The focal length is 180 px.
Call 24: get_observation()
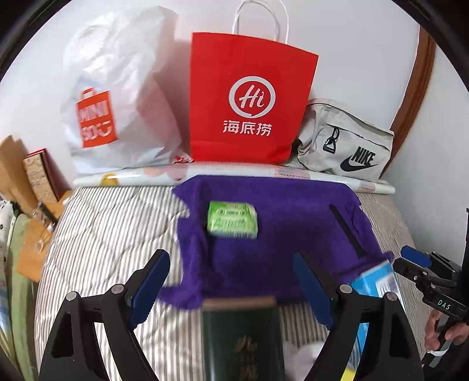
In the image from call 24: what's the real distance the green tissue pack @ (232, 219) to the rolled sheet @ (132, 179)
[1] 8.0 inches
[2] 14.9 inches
[1] 8.0 inches
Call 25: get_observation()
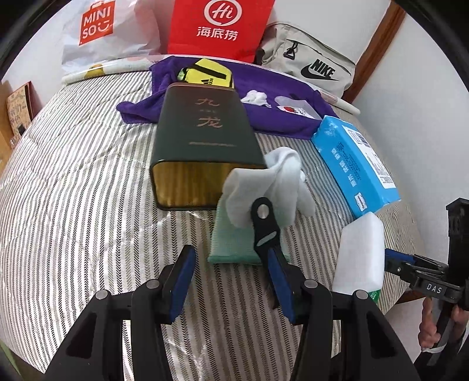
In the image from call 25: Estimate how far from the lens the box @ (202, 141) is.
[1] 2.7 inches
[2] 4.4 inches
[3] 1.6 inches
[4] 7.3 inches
[2] 4.4 inches
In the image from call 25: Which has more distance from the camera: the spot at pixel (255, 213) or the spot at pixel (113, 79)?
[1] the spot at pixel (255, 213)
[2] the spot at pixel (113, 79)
[2] the spot at pixel (113, 79)
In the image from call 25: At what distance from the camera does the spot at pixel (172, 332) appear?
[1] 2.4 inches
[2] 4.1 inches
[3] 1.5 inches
[2] 4.1 inches
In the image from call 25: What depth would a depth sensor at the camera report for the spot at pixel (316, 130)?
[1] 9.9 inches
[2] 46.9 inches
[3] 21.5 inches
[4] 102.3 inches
[1] 9.9 inches
